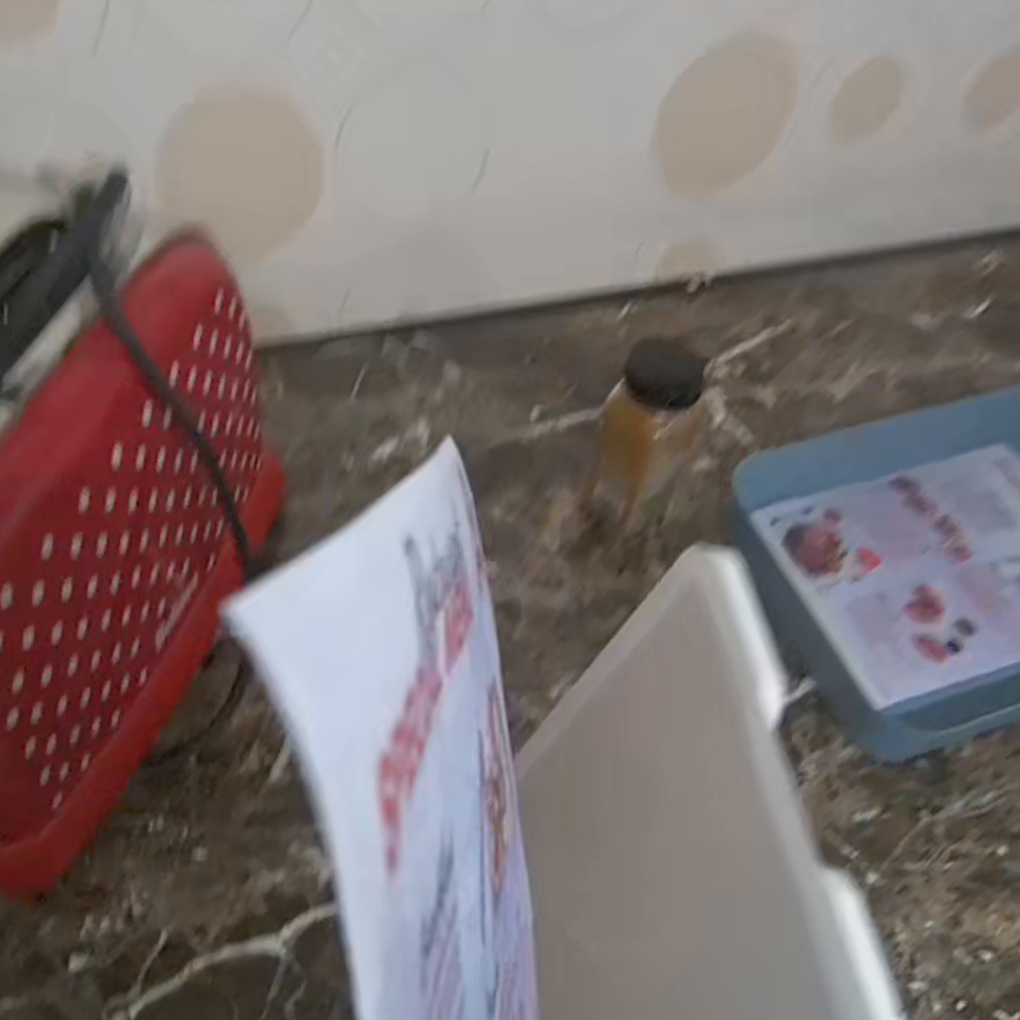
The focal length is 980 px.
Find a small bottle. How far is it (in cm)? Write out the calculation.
Location: (663, 373)
Edge pixels: (612, 500), (684, 345)
Size in the image = sqrt((684 - 612)**2 + (500 - 345)**2) = 171 px
Physical size ~ 9.0 cm
Distance = focal length * physical size / size in the image = 980 * 9.0 / 171 = 51.6 cm
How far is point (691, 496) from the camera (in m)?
0.611
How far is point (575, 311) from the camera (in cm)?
70.0
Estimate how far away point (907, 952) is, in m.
0.466
